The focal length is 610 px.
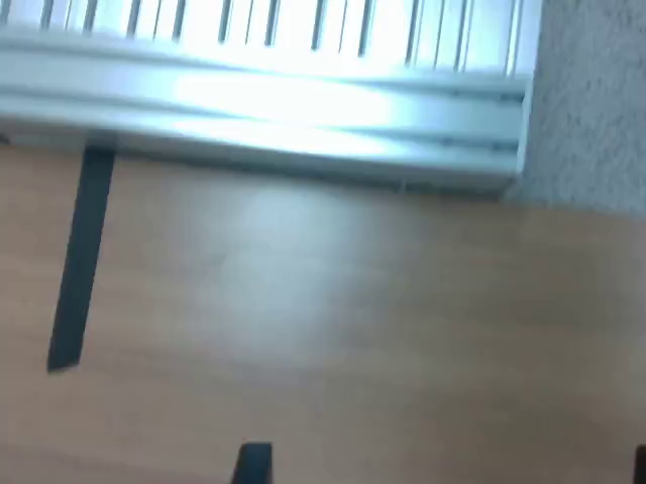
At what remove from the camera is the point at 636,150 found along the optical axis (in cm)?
113.4

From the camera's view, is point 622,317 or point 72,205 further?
point 72,205

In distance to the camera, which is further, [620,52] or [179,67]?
[620,52]

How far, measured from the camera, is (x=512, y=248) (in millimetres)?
425

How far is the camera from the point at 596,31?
116.5cm

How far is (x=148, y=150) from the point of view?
0.439 m

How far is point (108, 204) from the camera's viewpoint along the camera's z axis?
45.3cm

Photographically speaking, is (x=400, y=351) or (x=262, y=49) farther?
(x=400, y=351)

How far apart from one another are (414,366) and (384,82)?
0.622ft

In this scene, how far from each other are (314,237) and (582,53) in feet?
3.092

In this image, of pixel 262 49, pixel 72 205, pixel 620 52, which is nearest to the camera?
pixel 262 49

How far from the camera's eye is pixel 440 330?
423 mm

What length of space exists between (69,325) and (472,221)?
0.295 metres

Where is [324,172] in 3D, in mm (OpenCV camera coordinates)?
(2, -50, 434)

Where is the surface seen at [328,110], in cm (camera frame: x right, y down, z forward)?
(0.4, -8.3, 38.3)

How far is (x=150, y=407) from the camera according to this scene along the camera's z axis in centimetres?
43.2

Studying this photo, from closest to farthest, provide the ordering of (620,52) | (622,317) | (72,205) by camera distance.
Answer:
(622,317), (72,205), (620,52)

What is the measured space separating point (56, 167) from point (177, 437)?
0.705 feet

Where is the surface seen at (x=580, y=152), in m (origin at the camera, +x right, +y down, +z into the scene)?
(0.474, -0.167, 1.140)

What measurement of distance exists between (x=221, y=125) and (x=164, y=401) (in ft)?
0.640

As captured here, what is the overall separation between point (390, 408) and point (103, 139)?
0.269m

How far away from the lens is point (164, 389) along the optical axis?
0.433 meters

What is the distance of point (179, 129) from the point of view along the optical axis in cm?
39.2
